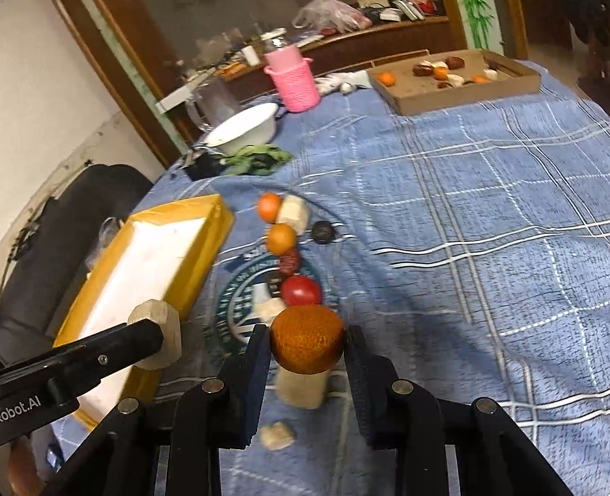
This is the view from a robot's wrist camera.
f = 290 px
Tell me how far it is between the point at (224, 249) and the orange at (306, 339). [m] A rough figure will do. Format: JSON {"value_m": 0.25}
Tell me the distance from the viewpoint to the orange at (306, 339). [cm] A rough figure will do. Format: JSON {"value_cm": 11}
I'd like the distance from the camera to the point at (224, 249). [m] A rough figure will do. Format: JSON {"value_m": 0.34}
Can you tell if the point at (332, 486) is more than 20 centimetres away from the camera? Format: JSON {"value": false}
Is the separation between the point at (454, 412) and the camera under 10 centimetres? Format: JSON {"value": true}
